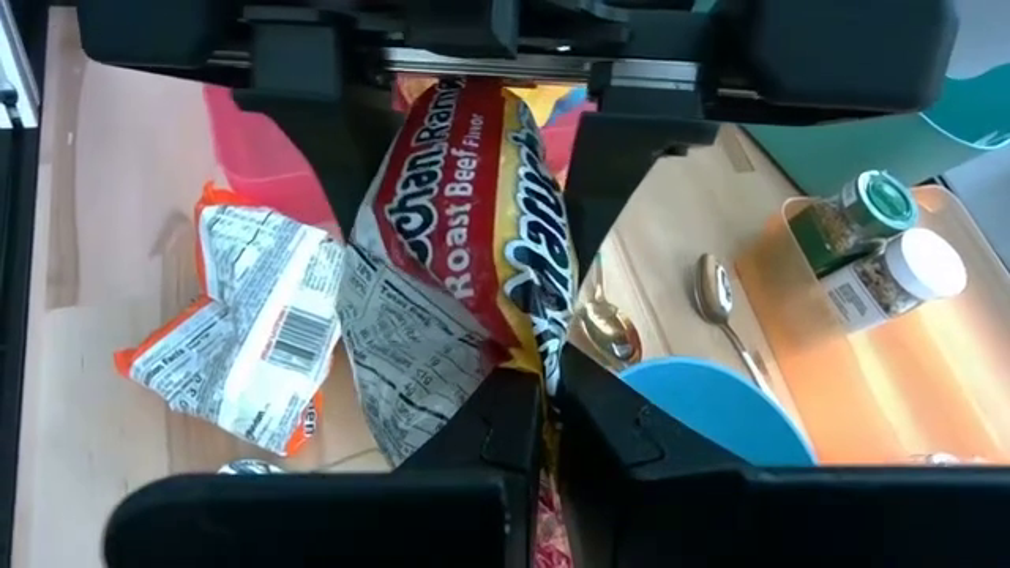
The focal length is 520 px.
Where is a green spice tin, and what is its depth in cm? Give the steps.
Location: (846, 223)
Endpoints: (840, 193), (874, 250)
Size in pixels = √((874 − 840)² + (250 − 193)²) = 66 px
Actual size ≈ 4.2 cm
Depth = focal length × actual size / size in pixels = 520 × 4.2 / 66 = 33.1 cm
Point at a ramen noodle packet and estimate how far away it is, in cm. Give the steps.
Location: (232, 362)
Endpoints: (203, 418), (287, 218)
Size in pixels = √((287 − 203)² + (418 − 218)²) = 217 px
Actual size ≈ 10.7 cm
Depth = focal length × actual size / size in pixels = 520 × 10.7 / 217 = 25.6 cm
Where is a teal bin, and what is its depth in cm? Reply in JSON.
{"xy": [909, 144], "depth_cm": 37.1}
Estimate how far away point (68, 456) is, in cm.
25.3
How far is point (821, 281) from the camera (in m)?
0.361
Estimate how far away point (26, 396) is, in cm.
26.0
